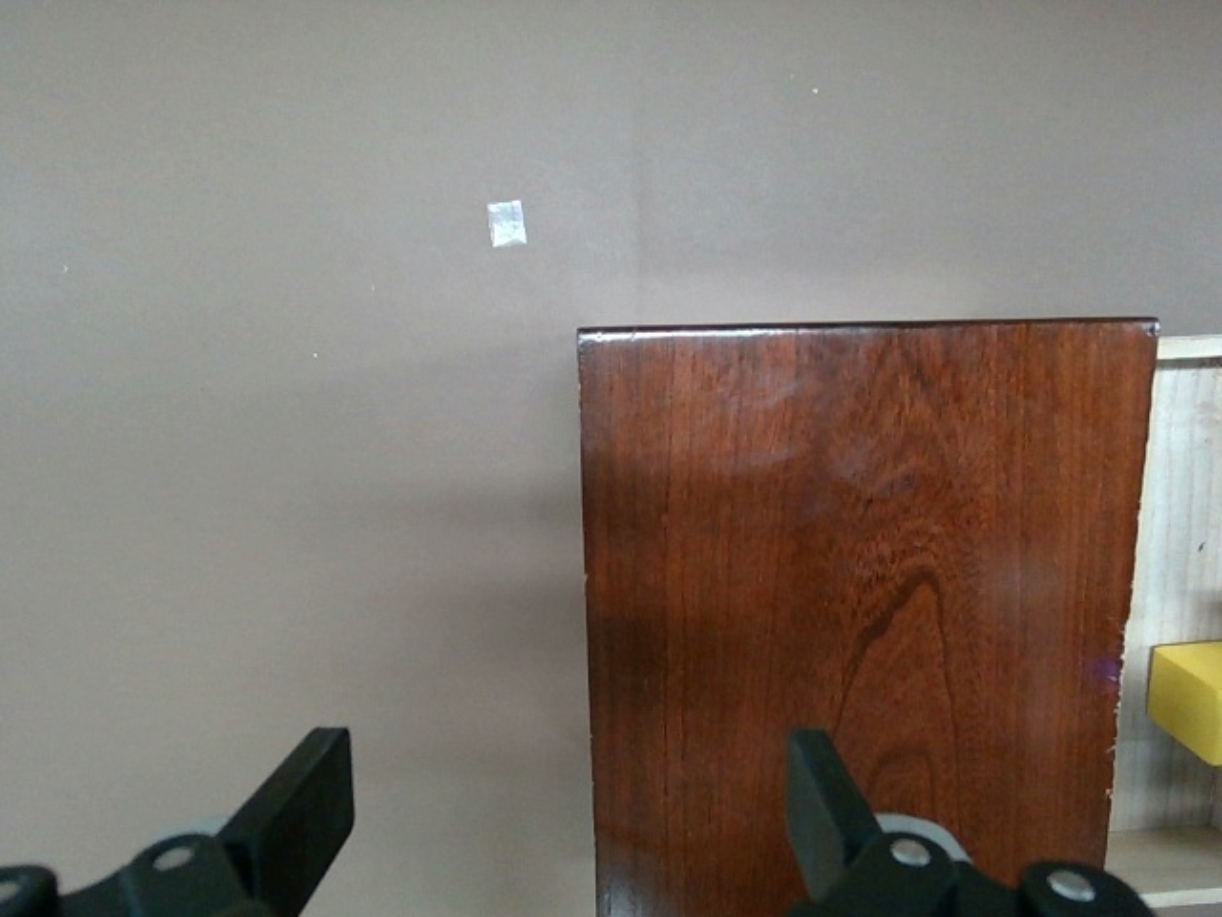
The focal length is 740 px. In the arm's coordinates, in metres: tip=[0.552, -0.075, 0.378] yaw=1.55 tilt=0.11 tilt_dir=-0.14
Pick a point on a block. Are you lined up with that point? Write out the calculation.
Block: at (1188, 700)
Going straight down, the gripper lands at: (599, 528)
Gap right in the image ≈ 0.330 m
Gap up in the image ≈ -0.125 m
Image right, in the arm's axes = (cos(yaw), sin(yaw)) = (cos(1.55), sin(1.55)) = (0.021, 1.000)
Image up, in the arm's axes = (-sin(yaw), cos(yaw)) = (-1.000, 0.021)
Move = gap right * image right + gap up * image up = 0.330 * (0.021, 1.000) + (-0.125) * (-1.000, 0.021) = (0.132, 0.327) m
Goal = tip + move = (0.552, -0.075) + (0.132, 0.327) = (0.684, 0.252) m
Length of the move = sqrt(0.132^2 + 0.327^2) = 0.353 m
Lined up (within 0.02 m)? 0.353 >= 0.02, so no
